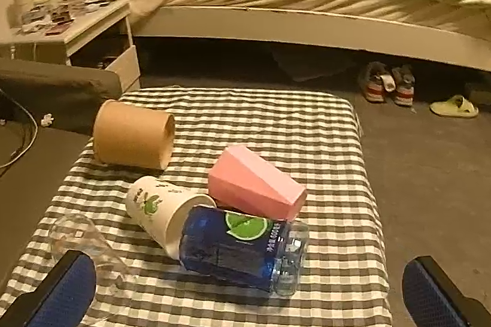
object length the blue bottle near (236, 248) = 11 centimetres
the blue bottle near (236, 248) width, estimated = 6 centimetres
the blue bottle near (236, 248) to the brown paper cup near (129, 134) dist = 21 centimetres
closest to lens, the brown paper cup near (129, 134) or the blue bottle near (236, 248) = the blue bottle
